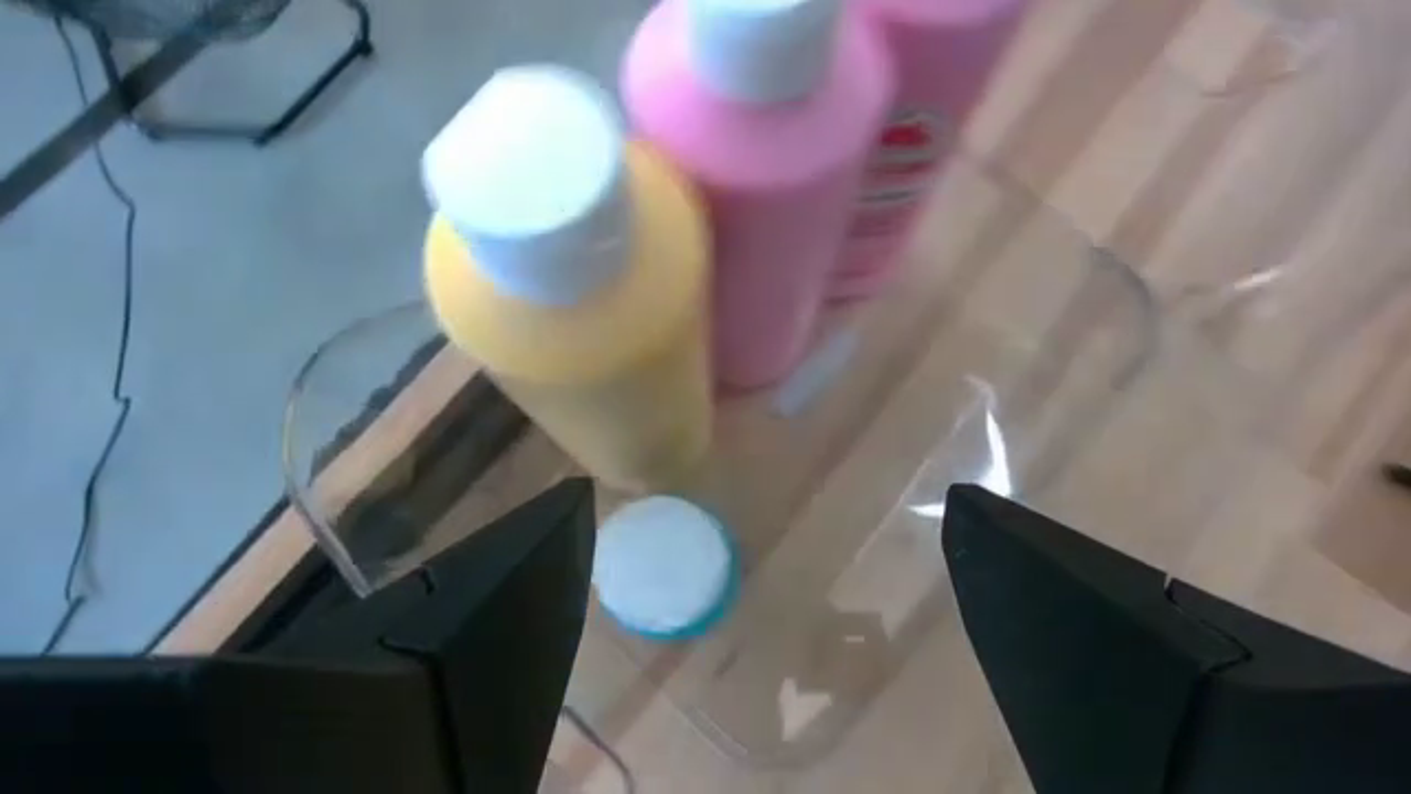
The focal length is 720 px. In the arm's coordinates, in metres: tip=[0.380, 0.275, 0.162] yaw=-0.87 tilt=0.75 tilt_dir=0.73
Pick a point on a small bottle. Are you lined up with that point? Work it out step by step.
Small bottle: pixel (565, 234)
Where the gripper would land if lowered vertically: (756, 623)
Offset right in the image ≈ -0.028 m
Offset up in the image ≈ 0.033 m
Image right, in the arm's axes = (cos(yaw), sin(yaw)) = (cos(-0.87), sin(-0.87)) = (0.645, -0.764)
Image up, in the arm's axes = (-sin(yaw), cos(yaw)) = (0.764, 0.645)
Move = offset right × image right + offset up × image up = -0.028 × (0.645, -0.764) + 0.033 × (0.764, 0.645) = (0.007, 0.043) m
Target = tip + move = (0.380, 0.275) + (0.007, 0.043) = (0.387, 0.318) m
Length of the move = √(0.007² + 0.043²) = 0.044 m
Lined up (within 0.02 m)? 0.044 ≥ 0.02, so no
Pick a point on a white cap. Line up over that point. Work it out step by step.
White cap: pixel (521, 157)
Where the gripper would land if lowered vertically: (756, 623)
Offset right in the image ≈ -0.034 m
Offset up in the image ≈ 0.042 m
Image right, in the arm's axes = (cos(yaw), sin(yaw)) = (cos(-0.87), sin(-0.87)) = (0.645, -0.764)
Image up, in the arm's axes = (-sin(yaw), cos(yaw)) = (0.764, 0.645)
Move = offset right × image right + offset up × image up = -0.034 × (0.645, -0.764) + 0.042 × (0.764, 0.645) = (0.010, 0.053) m
Target = tip + move = (0.380, 0.275) + (0.010, 0.053) = (0.390, 0.328) m
Length of the move = √(0.010² + 0.053²) = 0.054 m
Lined up before the move (within 0.02 m)? 0.054 ≥ 0.02, so no
